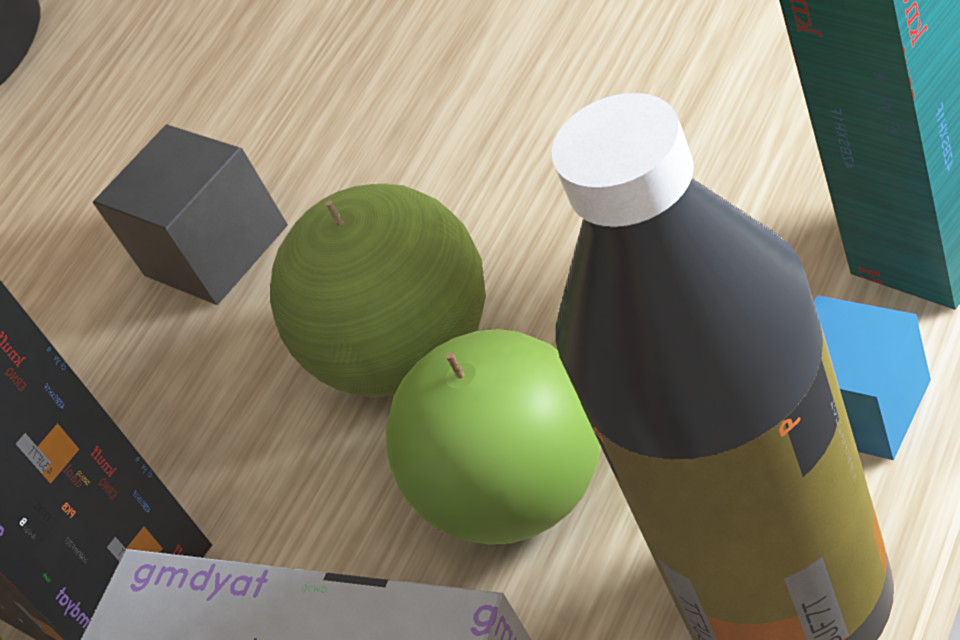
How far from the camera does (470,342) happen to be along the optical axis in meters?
0.549

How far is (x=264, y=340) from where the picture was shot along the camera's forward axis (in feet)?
2.222

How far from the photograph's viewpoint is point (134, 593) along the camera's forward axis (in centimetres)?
50.4

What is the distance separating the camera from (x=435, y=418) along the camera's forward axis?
20.98 inches

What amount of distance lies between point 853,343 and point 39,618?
0.930ft

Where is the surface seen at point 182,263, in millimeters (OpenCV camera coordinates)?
(-120, -23, 686)

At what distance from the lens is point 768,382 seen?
408mm

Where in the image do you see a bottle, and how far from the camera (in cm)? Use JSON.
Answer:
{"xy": [712, 391], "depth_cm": 40.3}

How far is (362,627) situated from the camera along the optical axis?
46.8 cm

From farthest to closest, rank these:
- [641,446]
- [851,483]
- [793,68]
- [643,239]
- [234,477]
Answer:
1. [793,68]
2. [234,477]
3. [851,483]
4. [641,446]
5. [643,239]

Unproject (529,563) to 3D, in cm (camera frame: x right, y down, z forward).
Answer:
(1.6, 8.1, 56.3)

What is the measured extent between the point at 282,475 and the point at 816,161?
0.763 ft

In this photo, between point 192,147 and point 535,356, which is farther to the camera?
point 192,147

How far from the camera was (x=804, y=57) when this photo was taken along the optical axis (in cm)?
52.2

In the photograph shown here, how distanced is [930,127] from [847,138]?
30mm

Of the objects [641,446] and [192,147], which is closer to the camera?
[641,446]

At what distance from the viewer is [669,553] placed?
0.465 metres

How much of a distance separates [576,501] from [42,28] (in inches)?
18.87
